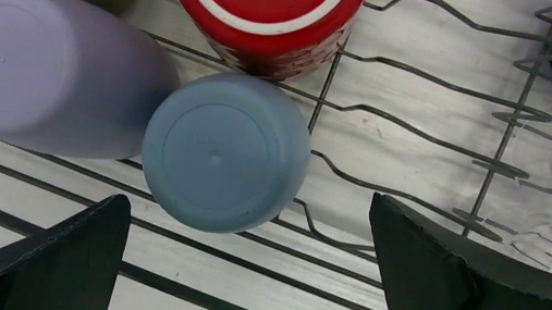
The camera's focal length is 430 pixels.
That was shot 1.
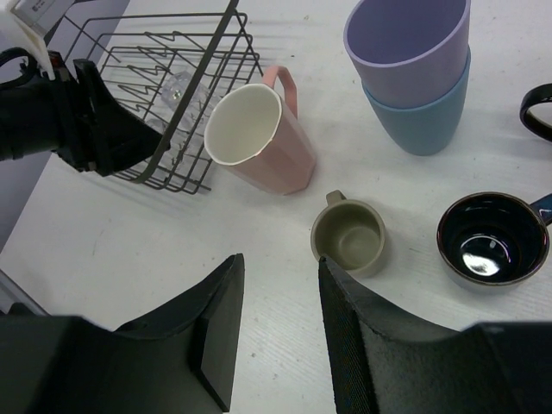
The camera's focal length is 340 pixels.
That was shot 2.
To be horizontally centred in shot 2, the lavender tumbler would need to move left.
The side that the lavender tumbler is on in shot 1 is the left.
